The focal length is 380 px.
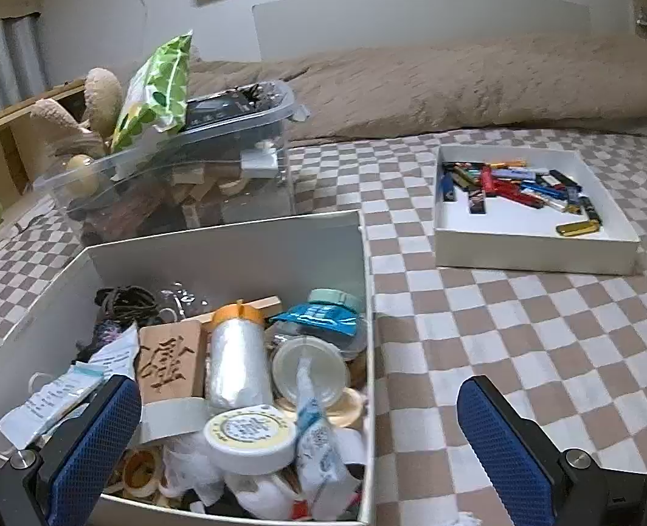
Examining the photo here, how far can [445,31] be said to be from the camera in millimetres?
970

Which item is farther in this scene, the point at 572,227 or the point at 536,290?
the point at 572,227

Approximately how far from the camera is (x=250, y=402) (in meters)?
0.218

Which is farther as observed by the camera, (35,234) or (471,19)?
(471,19)

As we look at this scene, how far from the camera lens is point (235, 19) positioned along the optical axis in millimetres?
1001

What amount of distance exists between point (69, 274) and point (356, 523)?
366 mm

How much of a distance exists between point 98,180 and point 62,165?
0.231ft

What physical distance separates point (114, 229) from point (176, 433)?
0.373 m

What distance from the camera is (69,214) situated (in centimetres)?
44.0

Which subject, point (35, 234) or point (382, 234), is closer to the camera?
point (382, 234)

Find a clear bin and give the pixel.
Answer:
[176,181]

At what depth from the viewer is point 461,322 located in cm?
34.9

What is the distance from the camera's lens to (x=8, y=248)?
25.15 inches

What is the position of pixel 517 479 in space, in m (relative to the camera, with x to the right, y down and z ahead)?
(0.047, 0.051, 0.070)

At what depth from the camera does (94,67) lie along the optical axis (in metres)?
1.072

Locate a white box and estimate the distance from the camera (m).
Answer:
(237,248), 0.350 m

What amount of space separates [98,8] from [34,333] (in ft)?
4.312

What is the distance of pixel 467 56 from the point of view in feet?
2.576

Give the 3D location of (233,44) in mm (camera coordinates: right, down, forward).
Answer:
(-283, -713, 1050)
